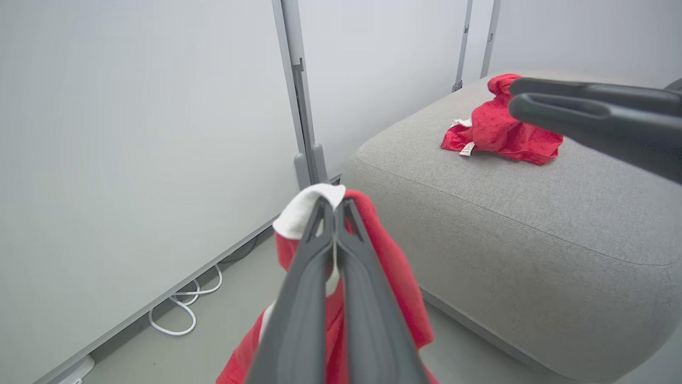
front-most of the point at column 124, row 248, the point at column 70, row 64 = point at column 70, row 64
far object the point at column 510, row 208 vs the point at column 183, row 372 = point at column 183, row 372
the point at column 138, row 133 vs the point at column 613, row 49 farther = point at column 613, row 49
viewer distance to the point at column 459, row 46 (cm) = 133.5
